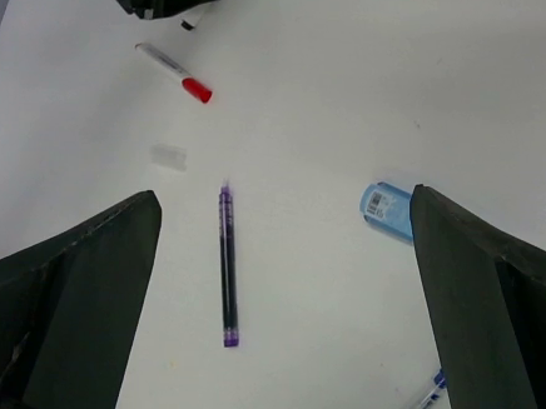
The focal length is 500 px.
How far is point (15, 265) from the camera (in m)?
0.088
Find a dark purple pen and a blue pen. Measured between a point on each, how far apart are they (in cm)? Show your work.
Dark purple pen: pixel (226, 199), depth ≈ 37.7 cm
Blue pen: pixel (433, 393), depth ≈ 26.1 cm
Offset in the image plane ≈ 15.5 cm
Depth offset = 37.7 - 26.1 = 11.6 cm
Distance = √(offset in the image plane² + depth offset²) = √(15.5² + 11.6²) = 19.4 cm
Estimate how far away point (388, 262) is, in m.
0.295
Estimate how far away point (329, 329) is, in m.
0.305
